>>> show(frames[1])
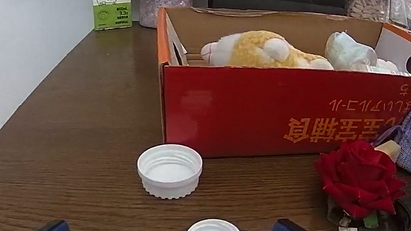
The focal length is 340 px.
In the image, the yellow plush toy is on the right.
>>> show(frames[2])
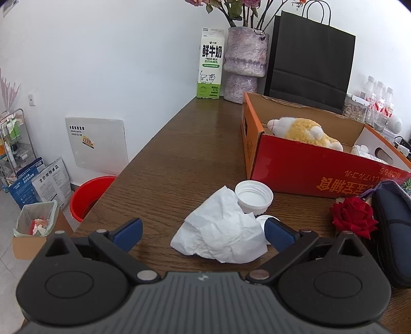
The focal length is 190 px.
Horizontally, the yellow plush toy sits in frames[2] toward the right.
